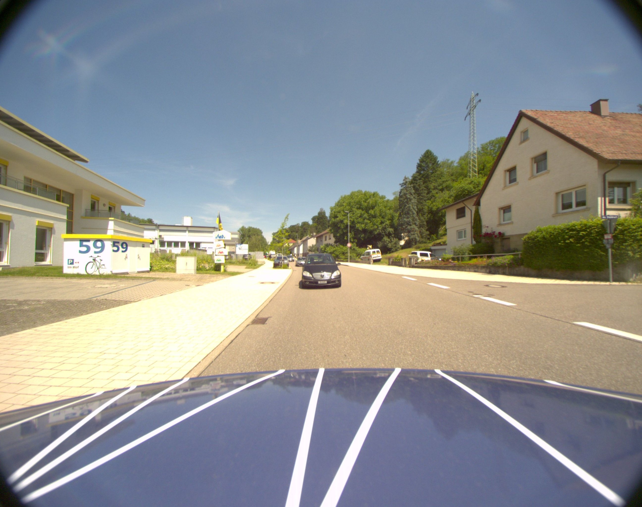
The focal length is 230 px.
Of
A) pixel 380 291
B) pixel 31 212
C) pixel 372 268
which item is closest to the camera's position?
pixel 380 291

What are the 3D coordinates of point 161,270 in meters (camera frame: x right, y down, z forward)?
(-10.91, 1.00, 15.28)

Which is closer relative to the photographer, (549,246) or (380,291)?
(380,291)

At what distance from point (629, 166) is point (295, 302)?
18.1m

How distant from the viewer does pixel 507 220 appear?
17.3 metres

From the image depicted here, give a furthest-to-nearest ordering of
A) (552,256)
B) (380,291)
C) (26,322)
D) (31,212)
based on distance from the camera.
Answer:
1. (31,212)
2. (552,256)
3. (380,291)
4. (26,322)

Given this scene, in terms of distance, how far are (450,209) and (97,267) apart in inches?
1310

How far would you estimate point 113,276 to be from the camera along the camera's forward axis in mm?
11621

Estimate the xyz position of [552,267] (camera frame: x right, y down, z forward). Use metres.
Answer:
(11.40, 0.55, 11.18)

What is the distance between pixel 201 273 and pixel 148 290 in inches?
248

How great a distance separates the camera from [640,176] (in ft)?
38.4

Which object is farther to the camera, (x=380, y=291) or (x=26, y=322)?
(x=380, y=291)

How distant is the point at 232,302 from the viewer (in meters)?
7.54

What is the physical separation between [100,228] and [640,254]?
34.0m

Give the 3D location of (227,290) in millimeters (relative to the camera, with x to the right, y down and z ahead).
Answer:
(-4257, 1521, 10106)

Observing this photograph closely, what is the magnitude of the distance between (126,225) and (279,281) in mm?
18879

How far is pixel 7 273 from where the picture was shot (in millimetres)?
10835

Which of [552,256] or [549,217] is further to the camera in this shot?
[549,217]

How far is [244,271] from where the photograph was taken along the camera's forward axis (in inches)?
809

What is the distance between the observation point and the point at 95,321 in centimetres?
522

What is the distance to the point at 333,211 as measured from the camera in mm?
44858

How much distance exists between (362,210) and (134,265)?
116ft

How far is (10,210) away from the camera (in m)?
11.6
